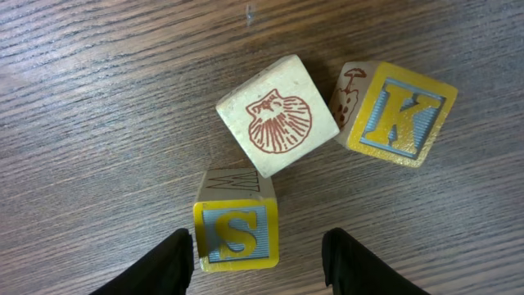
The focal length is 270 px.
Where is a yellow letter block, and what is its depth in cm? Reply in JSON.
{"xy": [390, 103], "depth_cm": 8.5}
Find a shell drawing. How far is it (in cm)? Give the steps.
Pixel: (281, 114)
Edge pixels: (251, 139), (306, 103)
Size in pixels = sqrt((306 - 251)^2 + (139 - 103)^2) = 66 px
Actual size ≈ 2.1 cm
Distance = focal length * actual size / size in pixels = 270 * 2.1 / 66 = 8.6 cm
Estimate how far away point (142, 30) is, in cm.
10.2
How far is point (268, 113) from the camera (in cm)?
8.4
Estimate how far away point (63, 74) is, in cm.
10.5
